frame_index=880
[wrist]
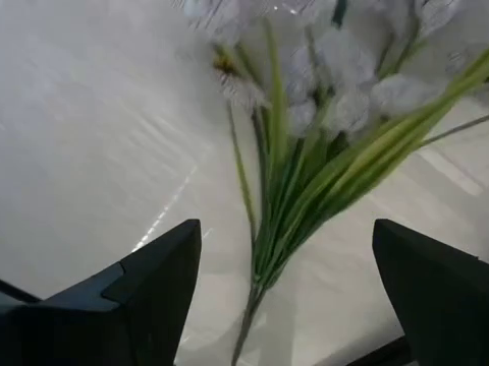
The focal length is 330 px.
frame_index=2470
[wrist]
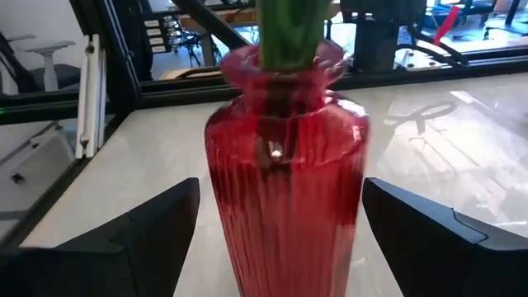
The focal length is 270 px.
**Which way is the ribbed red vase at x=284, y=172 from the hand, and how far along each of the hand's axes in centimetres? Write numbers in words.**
left by zero centimetres / up by two centimetres / back by three centimetres

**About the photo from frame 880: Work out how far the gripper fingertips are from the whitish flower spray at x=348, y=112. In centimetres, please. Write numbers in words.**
six centimetres

